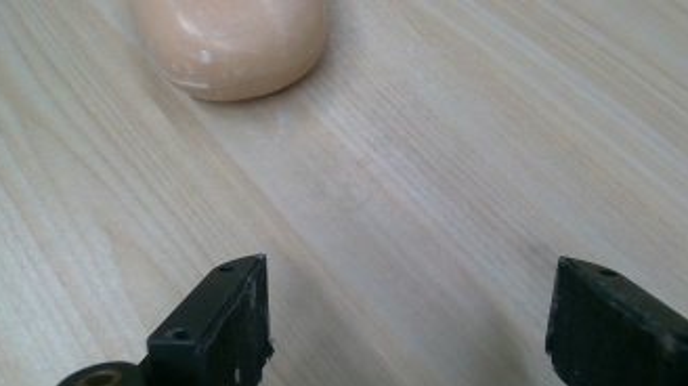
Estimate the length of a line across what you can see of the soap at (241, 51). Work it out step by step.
Real size: about 4.7 cm
Opposite edges: (152, 51), (324, 51)
Size in pixels = 324 - 152 = 172 px
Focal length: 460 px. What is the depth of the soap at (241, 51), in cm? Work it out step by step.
Distance from the camera = focal length * real size / size in pixels = 460 * 4.7 / 172 = 12.6 cm
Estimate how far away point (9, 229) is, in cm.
12.8
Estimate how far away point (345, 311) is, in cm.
12.1
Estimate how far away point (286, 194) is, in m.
0.131
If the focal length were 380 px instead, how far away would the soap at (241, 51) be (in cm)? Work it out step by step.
Distance from the camera = focal length * real size / size in pixels = 380 * 4.7 / 172 = 10.4 cm
